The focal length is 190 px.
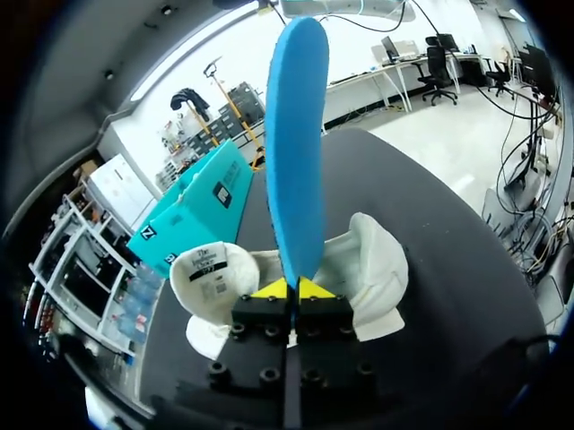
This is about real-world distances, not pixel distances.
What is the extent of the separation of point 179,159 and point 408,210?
371.0 centimetres

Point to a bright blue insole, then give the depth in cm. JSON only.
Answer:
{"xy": [296, 135], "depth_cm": 8.5}

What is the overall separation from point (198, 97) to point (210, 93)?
0.648 meters

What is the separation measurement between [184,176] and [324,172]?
0.567 m

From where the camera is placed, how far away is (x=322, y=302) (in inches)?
3.17

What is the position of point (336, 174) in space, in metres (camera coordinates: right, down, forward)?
(0.100, -0.081, 0.401)

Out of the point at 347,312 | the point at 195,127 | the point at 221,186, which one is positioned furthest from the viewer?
the point at 195,127

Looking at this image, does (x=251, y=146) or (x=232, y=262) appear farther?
(x=251, y=146)

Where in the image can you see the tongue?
(211, 273)

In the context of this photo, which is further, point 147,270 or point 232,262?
point 147,270

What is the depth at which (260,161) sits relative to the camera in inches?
117.49

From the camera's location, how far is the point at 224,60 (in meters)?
2.100

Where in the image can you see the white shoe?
[362, 268]

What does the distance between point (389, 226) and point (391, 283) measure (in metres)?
0.148

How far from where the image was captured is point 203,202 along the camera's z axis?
352mm

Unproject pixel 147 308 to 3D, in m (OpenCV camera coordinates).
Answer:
(-1.851, 1.261, 1.663)

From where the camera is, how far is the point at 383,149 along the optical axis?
0.383 metres

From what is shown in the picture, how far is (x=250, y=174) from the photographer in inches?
25.44

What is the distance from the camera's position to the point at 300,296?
8.8cm

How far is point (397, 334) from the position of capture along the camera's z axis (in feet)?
0.437
